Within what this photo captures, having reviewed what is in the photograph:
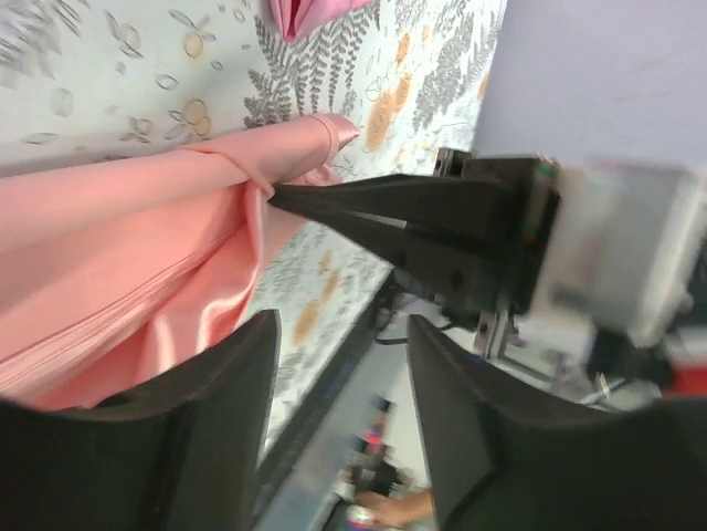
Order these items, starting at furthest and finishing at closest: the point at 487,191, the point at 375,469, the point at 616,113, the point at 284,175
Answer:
the point at 375,469
the point at 616,113
the point at 284,175
the point at 487,191

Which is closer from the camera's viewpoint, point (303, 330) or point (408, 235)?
point (408, 235)

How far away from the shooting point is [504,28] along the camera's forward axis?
608 millimetres

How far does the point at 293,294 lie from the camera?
31.9 cm

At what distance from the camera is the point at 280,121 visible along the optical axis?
222 millimetres

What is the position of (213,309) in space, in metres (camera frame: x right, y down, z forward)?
(-0.055, 0.017, 0.183)

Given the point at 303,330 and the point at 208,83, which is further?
the point at 303,330

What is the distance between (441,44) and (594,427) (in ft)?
1.384

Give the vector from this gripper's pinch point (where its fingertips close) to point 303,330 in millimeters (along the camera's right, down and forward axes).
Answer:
(-34, 33, 217)

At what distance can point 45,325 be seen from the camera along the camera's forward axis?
0.142 metres

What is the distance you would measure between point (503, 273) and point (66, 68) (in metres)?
0.154

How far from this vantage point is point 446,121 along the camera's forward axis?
0.519 m

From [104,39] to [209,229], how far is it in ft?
0.276

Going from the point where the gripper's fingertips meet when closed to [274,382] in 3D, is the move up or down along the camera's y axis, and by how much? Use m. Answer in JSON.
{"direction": "down", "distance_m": 0.074}

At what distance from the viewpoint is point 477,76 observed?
573 millimetres

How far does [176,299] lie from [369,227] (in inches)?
3.52

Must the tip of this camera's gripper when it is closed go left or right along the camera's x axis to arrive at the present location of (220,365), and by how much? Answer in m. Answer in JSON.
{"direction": "left", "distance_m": 0.026}

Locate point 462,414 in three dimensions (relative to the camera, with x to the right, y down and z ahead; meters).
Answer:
(0.021, 0.026, 0.077)

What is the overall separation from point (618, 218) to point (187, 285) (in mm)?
159

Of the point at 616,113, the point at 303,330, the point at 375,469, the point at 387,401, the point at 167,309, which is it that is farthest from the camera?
the point at 375,469

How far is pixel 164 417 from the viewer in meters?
0.059

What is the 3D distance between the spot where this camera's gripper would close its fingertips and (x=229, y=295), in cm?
6.2

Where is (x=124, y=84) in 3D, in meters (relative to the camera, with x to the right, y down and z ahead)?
(-0.071, -0.060, 0.139)

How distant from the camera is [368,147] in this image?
13.33 inches

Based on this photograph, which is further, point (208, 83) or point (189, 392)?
point (208, 83)

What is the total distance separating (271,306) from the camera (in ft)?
0.966

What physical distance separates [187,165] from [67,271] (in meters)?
0.054
